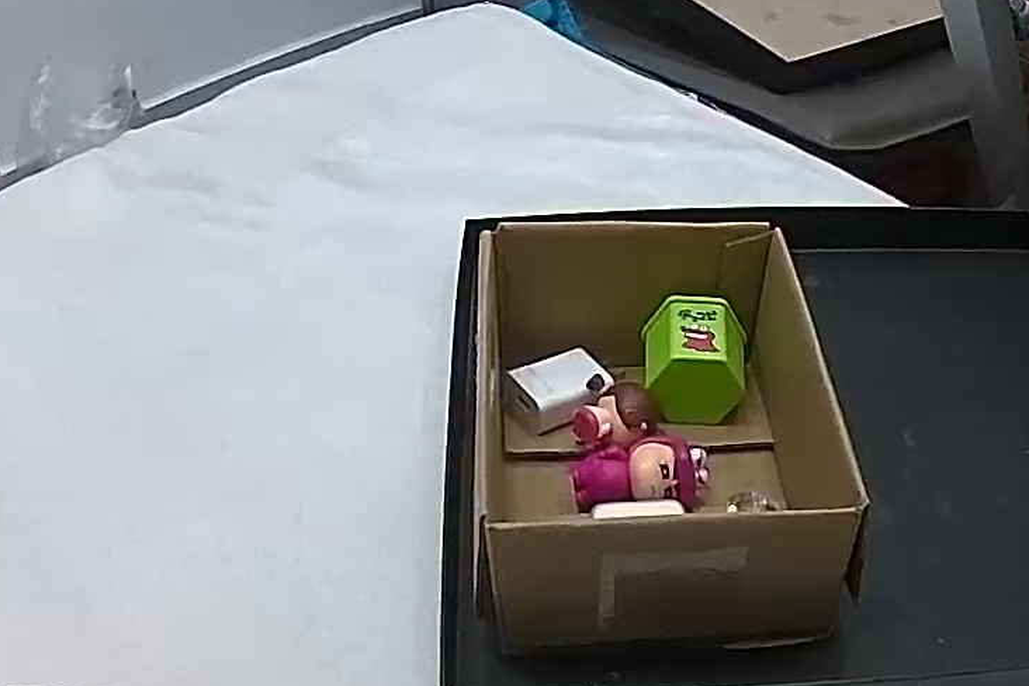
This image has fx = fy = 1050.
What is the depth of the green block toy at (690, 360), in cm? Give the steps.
True span ≈ 5.3 cm
Opposite edges: (643, 360), (745, 360)
Span in pixels = 745 - 643 = 102 px
Distance from the camera = focal length * true span / span in pixels = 1050 * 5.3 / 102 = 54.6 cm
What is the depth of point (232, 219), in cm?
70.3
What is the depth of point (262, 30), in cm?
170.1
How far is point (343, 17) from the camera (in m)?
1.819
